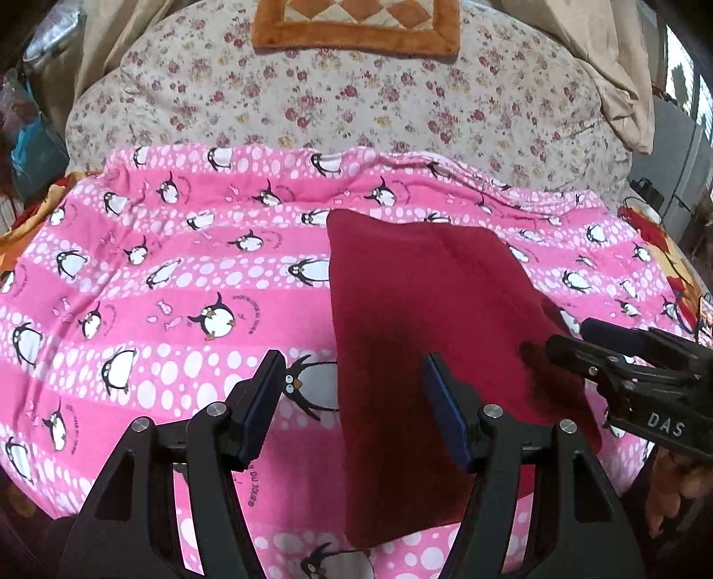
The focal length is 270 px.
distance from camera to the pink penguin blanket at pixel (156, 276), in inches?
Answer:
Approximately 10.9 in.
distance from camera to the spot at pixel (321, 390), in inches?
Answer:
Approximately 7.6 in.
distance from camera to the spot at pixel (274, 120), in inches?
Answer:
Approximately 15.9 in.
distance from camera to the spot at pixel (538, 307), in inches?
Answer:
Approximately 7.0 in.
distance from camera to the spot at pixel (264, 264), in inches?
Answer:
Approximately 12.0 in.
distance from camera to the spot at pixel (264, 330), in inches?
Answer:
Approximately 9.1 in.
